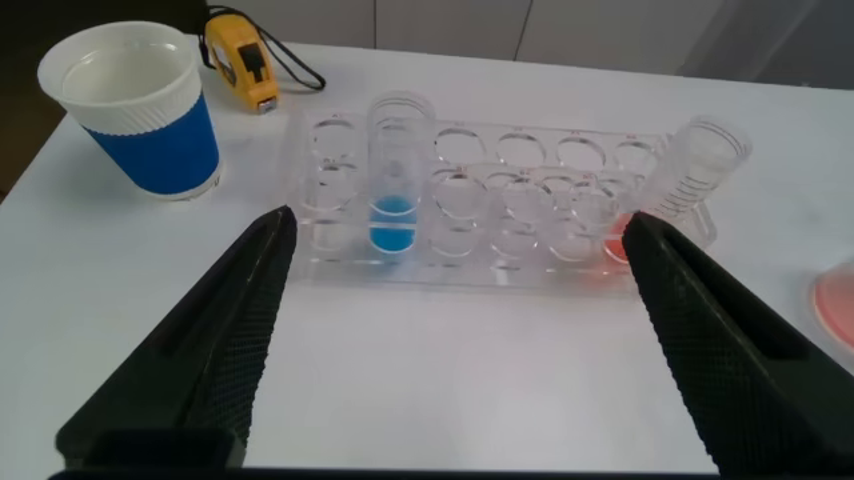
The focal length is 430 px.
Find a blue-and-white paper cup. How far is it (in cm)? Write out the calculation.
Position in the image: (120, 71)
Opposite edges: (102, 146), (195, 54)
Size in pixels = √((195 − 102)² + (146 − 54)²) = 131 px
Physical size ≈ 7.5 cm
Depth = focal length × physical size ÷ size in pixels = 430 × 7.5 ÷ 131 = 24.6 cm
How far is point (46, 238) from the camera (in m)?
0.275
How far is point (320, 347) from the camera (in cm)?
25.1
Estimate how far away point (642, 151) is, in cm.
26.6
